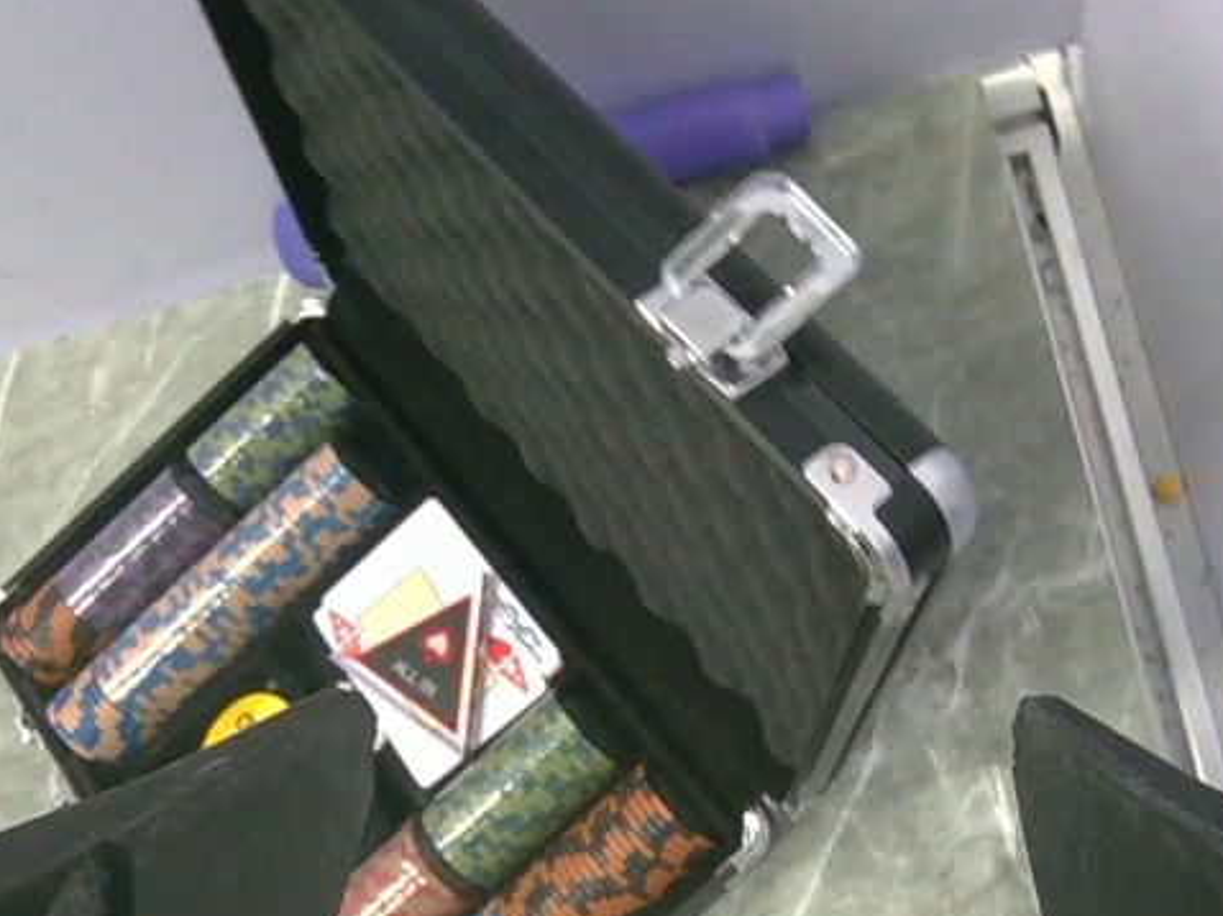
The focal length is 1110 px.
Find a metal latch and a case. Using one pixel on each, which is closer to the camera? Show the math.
Metal latch: at (720, 341), depth ≈ 20.0 cm
Case: at (530, 328), depth ≈ 32.6 cm
Comparison: 20.0 < 32.6
Closer to the camera: metal latch
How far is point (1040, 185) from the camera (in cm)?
45.6
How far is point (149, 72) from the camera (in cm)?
40.1
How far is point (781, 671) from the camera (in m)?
0.332
